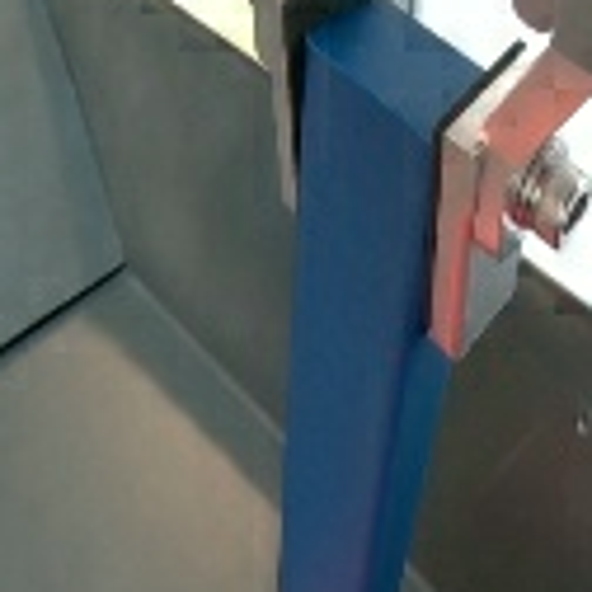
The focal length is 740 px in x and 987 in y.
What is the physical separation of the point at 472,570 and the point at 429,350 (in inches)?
10.01

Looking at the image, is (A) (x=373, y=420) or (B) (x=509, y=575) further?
(B) (x=509, y=575)

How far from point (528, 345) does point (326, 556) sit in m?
0.175

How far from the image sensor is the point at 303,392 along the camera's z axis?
0.166m

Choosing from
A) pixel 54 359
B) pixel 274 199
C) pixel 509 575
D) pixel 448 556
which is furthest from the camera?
pixel 54 359

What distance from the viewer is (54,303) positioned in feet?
1.672

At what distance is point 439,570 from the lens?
0.384 meters

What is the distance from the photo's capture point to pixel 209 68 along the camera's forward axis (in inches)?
17.06

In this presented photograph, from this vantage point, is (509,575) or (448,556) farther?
(448,556)

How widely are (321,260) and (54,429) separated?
0.350m

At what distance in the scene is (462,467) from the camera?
36.2cm

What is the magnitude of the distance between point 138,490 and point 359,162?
332mm

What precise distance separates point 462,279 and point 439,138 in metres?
0.018

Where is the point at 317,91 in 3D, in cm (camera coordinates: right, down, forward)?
(0.4, -2.6, 13.1)

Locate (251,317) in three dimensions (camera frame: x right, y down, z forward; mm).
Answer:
(-26, 10, 451)

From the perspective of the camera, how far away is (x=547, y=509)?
1.090ft

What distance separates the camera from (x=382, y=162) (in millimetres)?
125

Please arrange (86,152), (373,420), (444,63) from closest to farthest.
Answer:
1. (444,63)
2. (373,420)
3. (86,152)

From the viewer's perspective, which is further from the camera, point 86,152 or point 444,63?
point 86,152

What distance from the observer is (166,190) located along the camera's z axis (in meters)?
0.488

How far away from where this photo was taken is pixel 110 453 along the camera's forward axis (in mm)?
444

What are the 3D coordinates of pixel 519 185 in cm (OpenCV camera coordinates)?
(3.3, -1.2, 10.6)

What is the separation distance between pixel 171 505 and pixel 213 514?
0.025 metres
